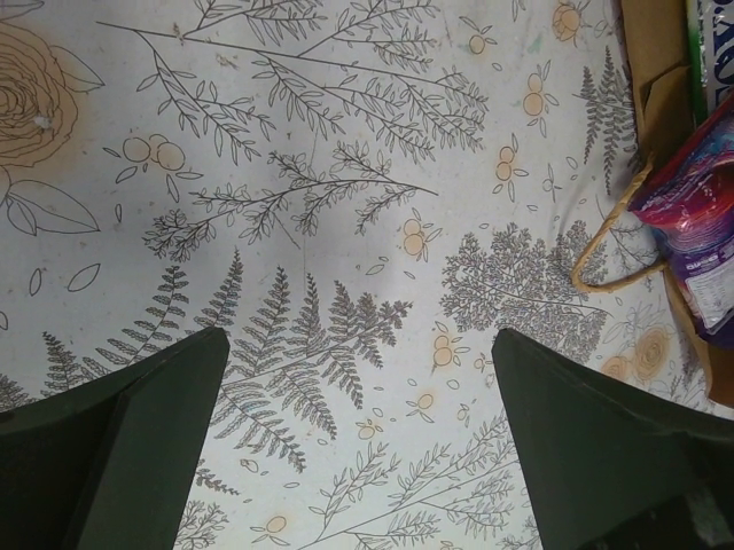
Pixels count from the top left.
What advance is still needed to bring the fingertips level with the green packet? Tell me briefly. Around 18.2 centimetres to go.
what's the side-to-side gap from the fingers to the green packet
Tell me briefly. Roughly 20.3 centimetres right.
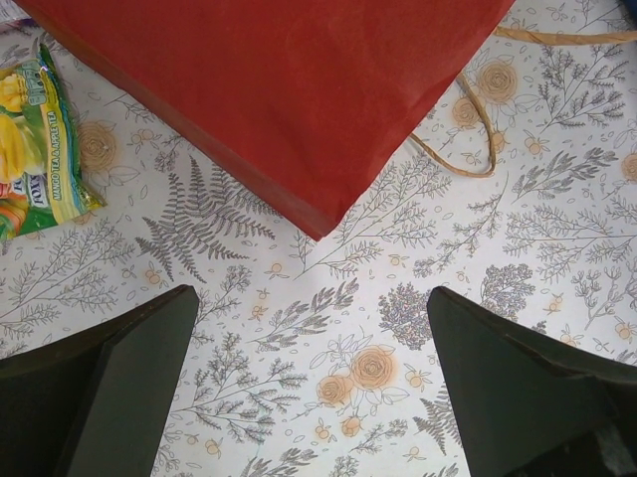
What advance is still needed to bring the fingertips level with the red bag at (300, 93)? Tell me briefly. Around 9.9 centimetres to go.
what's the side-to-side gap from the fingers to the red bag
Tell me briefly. Roughly 0.6 centimetres left.
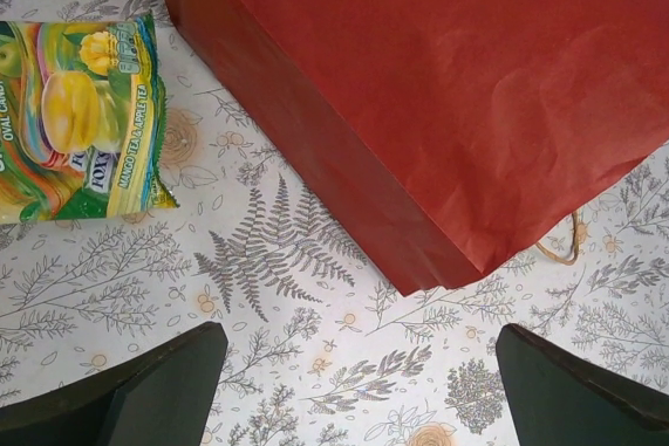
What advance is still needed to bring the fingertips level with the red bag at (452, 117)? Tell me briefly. Around 12.3 centimetres to go.
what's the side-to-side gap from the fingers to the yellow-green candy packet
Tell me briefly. Roughly 17.9 centimetres left.
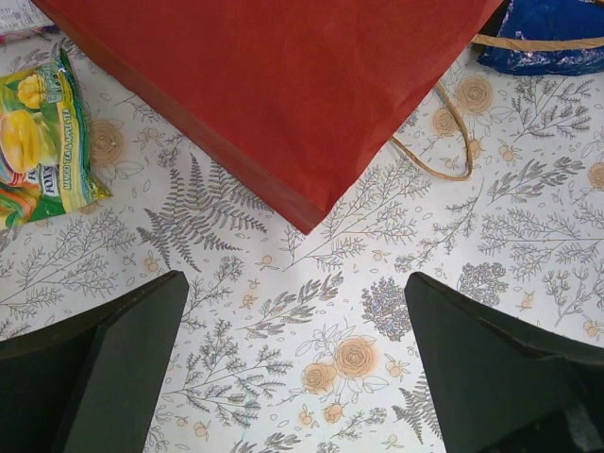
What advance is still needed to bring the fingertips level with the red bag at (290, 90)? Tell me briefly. Around 10.8 centimetres to go.
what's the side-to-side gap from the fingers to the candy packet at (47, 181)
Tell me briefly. Roughly 21.3 centimetres left.
